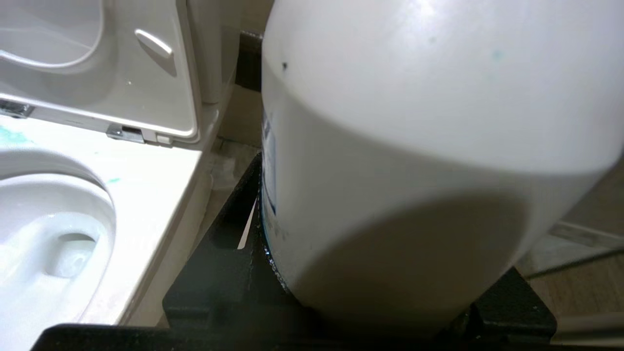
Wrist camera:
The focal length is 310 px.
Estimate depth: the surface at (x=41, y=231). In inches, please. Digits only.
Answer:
21.1
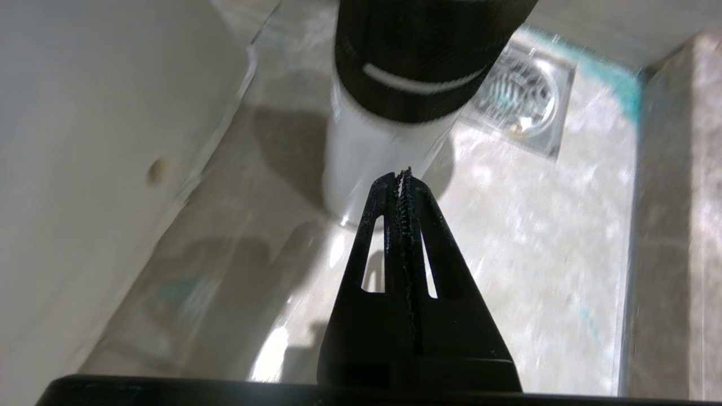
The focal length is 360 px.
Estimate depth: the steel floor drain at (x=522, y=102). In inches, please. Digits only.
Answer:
12.7
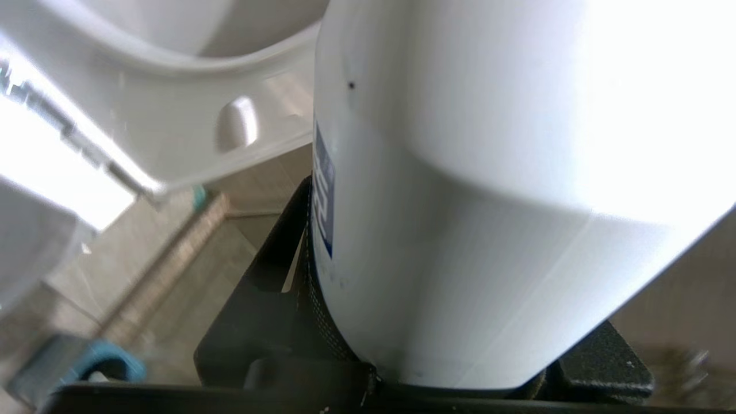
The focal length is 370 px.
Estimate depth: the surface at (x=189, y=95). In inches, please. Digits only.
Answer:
9.9
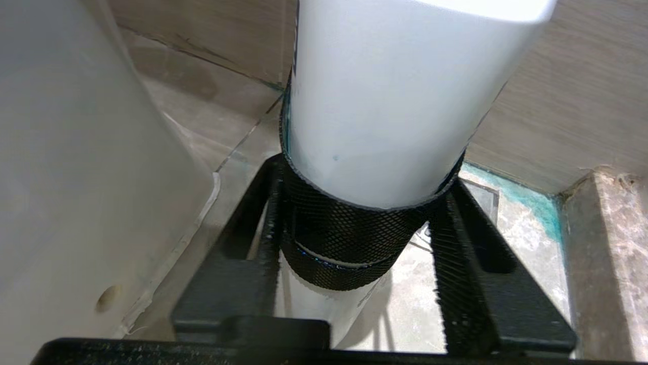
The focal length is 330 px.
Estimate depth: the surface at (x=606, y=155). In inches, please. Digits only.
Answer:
12.0
